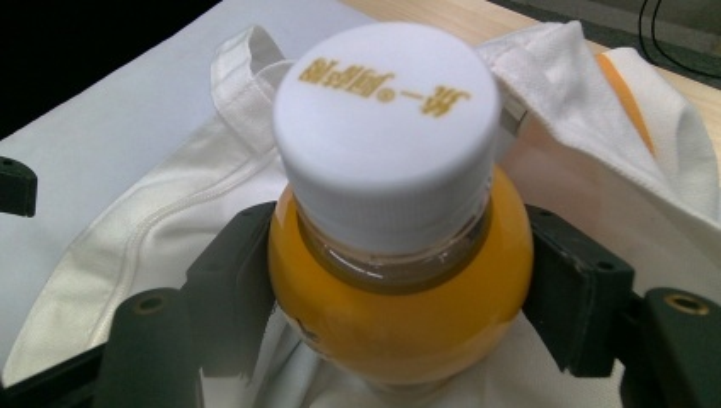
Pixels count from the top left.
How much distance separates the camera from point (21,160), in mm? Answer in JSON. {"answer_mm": 285}
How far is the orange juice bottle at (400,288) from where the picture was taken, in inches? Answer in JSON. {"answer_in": 2.5}
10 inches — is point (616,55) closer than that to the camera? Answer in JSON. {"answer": true}
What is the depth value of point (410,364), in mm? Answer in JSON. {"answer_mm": 71}
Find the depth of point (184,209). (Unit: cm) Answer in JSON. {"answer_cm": 16.7}
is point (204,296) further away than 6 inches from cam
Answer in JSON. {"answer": false}
